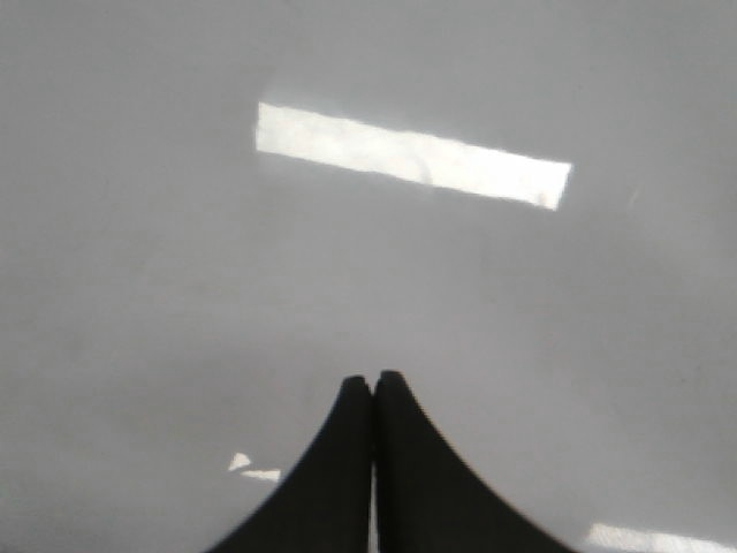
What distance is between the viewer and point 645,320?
210 millimetres

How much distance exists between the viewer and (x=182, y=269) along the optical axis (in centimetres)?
20.0

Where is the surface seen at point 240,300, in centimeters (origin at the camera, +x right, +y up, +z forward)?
(-4.7, -1.3, 19.9)

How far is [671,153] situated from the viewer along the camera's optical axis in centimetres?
22.9

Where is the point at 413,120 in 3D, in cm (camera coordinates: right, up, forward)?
(1.6, 5.6, 22.1)

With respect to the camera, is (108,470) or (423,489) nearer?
(423,489)

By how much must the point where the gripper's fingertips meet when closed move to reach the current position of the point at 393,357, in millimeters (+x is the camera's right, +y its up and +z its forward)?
(6, -1, 81)

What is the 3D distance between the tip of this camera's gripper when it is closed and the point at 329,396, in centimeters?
8.0

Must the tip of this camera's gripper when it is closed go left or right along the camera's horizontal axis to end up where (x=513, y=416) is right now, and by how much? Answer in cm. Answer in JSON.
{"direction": "right", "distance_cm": 4.8}

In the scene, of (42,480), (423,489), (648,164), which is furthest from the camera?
(648,164)

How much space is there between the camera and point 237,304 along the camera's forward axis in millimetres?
199

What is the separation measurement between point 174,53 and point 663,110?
197mm

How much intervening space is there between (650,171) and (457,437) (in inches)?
5.12

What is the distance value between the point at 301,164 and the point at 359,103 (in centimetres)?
3.4

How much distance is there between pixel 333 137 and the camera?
0.710ft

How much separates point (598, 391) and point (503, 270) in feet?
0.177

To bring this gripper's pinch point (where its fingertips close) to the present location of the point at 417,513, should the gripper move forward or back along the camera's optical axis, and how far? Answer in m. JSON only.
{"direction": "back", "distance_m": 0.049}

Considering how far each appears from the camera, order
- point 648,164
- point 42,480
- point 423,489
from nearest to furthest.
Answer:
point 423,489, point 42,480, point 648,164

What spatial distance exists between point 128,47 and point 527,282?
0.176 metres

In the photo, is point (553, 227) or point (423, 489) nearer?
point (423, 489)

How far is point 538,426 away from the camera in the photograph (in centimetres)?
19.8

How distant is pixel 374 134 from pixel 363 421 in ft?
0.480

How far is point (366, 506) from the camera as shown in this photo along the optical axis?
0.071 m

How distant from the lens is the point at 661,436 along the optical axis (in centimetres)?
20.1

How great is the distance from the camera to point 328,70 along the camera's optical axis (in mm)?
223

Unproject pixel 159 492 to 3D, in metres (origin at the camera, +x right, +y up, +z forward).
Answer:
(-0.069, -0.074, 0.184)

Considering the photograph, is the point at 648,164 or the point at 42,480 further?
the point at 648,164
